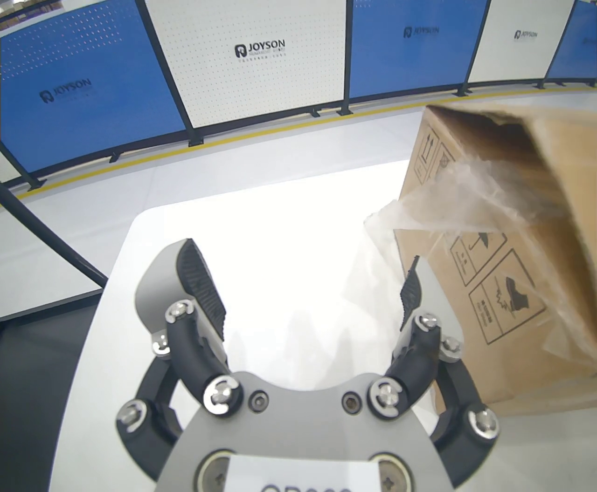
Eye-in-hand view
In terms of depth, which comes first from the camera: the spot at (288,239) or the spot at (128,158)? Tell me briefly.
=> The closer one is the spot at (288,239).
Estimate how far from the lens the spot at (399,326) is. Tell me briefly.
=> About 0.23 m from the camera.
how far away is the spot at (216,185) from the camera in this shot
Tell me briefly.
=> Roughly 1.54 m.
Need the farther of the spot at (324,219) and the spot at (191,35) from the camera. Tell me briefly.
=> That's the spot at (191,35).
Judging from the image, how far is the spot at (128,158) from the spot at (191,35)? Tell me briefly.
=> Somewhere around 1.12 m.
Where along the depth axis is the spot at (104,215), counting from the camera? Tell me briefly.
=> It's 1.39 m away.
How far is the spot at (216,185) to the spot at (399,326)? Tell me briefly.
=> That's roughly 1.57 m.
